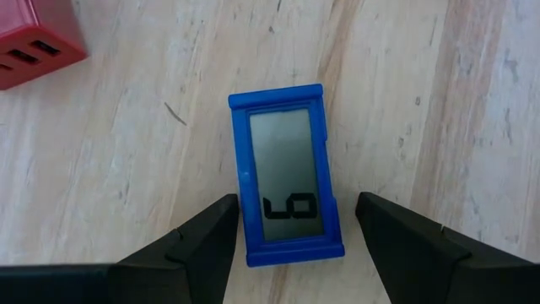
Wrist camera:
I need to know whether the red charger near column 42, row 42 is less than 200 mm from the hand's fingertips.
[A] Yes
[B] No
A

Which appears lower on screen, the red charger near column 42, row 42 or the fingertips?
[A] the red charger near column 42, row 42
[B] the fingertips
B

